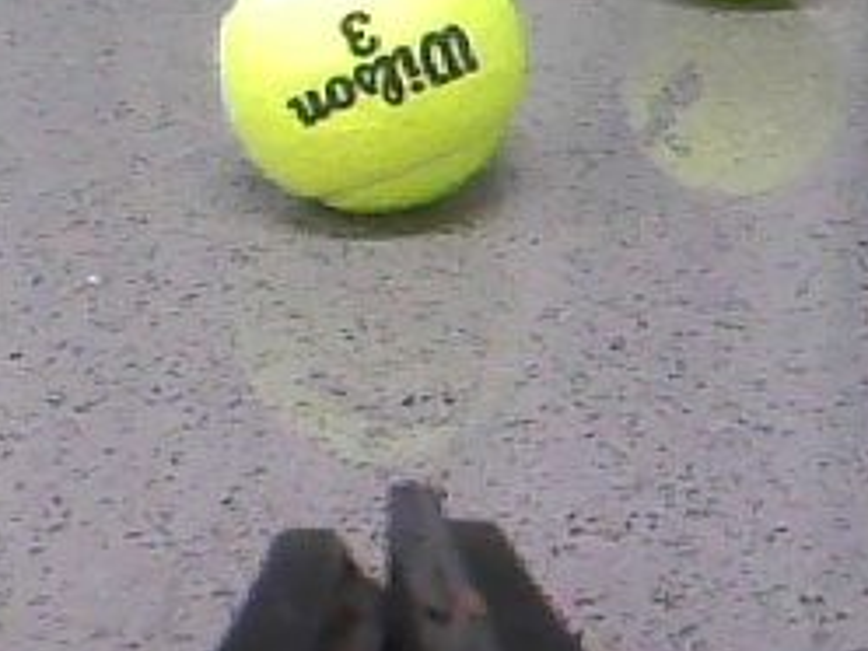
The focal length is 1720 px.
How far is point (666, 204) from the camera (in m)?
0.382
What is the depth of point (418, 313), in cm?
33.6
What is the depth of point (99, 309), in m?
0.340
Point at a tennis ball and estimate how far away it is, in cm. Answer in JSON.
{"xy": [369, 57], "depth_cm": 34.0}
